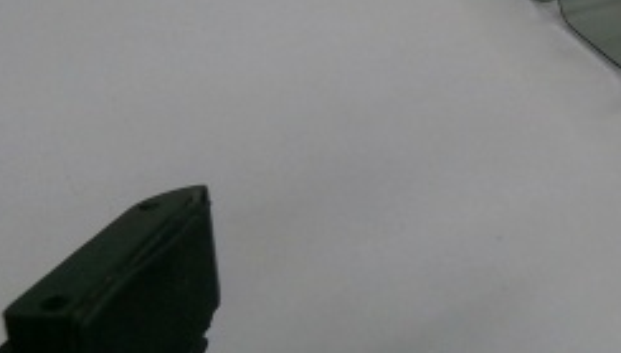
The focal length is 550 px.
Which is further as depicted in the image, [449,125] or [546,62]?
[546,62]

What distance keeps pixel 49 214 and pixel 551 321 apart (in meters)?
0.16

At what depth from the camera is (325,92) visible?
220 millimetres

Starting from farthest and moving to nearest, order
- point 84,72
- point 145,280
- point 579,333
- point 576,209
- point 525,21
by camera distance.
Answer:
point 525,21 > point 84,72 > point 576,209 > point 579,333 > point 145,280

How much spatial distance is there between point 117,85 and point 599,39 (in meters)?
0.21

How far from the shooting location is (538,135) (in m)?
0.20

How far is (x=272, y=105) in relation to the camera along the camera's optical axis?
0.22 m

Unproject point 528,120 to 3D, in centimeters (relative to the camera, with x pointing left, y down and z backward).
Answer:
(-8.6, -2.2, -20.7)

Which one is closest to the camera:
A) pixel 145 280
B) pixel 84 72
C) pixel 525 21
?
pixel 145 280

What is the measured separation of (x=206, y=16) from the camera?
25.6cm

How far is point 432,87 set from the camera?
22.1cm

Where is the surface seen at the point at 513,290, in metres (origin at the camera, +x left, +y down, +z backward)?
(-0.061, 0.034, -0.159)

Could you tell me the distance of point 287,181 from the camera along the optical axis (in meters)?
0.19

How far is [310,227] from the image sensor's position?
0.18 metres

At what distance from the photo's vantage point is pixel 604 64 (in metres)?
0.23

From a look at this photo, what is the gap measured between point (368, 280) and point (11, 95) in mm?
152

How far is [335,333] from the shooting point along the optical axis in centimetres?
15.3

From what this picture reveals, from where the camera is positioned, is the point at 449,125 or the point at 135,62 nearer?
the point at 449,125

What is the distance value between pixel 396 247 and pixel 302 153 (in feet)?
0.17

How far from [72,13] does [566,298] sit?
232mm

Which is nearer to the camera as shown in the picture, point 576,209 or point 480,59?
point 576,209

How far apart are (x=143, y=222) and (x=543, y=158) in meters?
0.16

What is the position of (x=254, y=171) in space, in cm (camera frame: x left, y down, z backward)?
(1.8, -0.2, -19.4)
